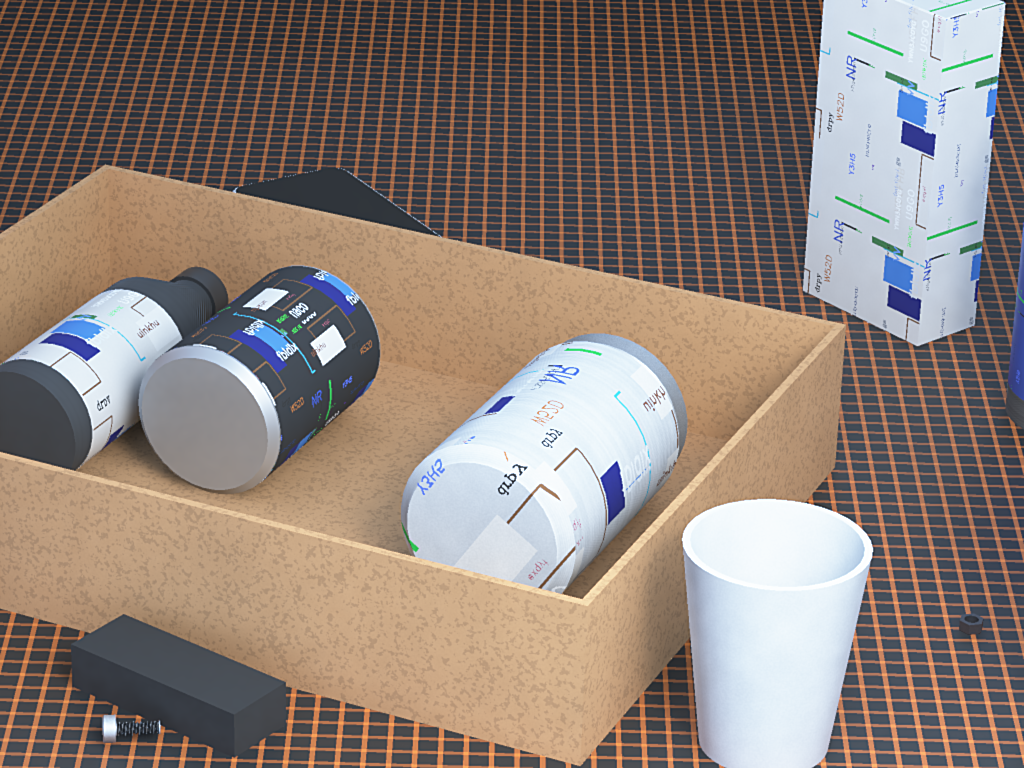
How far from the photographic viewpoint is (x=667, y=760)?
1.473 m

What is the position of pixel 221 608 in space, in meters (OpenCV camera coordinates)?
(-0.122, 0.095, 1.515)

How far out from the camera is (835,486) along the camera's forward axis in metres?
1.695

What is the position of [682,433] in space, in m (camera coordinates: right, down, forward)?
(0.078, 0.023, 1.642)

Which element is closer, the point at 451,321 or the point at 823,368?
the point at 823,368

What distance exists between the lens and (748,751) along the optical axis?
4.787 feet

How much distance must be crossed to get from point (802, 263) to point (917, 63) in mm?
179

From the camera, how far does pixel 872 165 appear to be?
1826mm

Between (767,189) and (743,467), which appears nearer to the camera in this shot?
(743,467)

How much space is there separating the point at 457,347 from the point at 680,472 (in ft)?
0.473

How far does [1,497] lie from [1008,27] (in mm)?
936

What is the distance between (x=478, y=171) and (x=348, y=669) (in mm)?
582

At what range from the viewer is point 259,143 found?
2054 mm

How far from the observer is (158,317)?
170.9 centimetres

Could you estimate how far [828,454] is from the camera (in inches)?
66.88

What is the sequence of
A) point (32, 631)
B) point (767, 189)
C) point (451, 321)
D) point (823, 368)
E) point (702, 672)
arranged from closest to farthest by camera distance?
point (702, 672)
point (32, 631)
point (823, 368)
point (451, 321)
point (767, 189)

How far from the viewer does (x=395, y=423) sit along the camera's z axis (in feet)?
5.689
